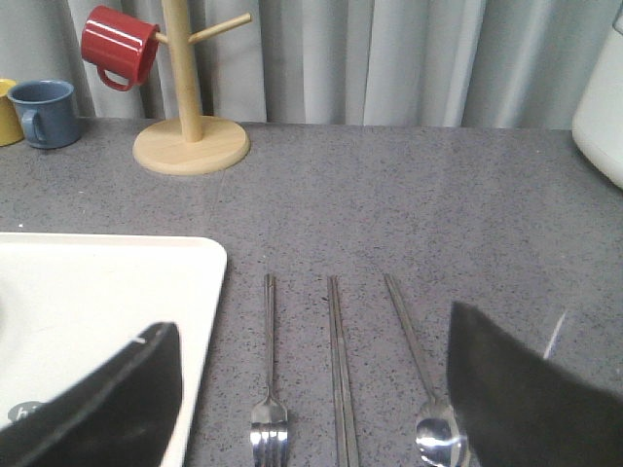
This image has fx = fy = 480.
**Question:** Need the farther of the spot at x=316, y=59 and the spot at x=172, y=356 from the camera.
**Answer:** The spot at x=316, y=59

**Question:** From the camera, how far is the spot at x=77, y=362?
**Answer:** 36.8 cm

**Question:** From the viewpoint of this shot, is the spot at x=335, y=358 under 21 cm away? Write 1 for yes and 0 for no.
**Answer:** 0

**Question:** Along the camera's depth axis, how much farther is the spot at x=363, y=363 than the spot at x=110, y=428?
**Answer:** 29.6 cm

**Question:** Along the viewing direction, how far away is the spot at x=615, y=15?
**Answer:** 61.5 cm

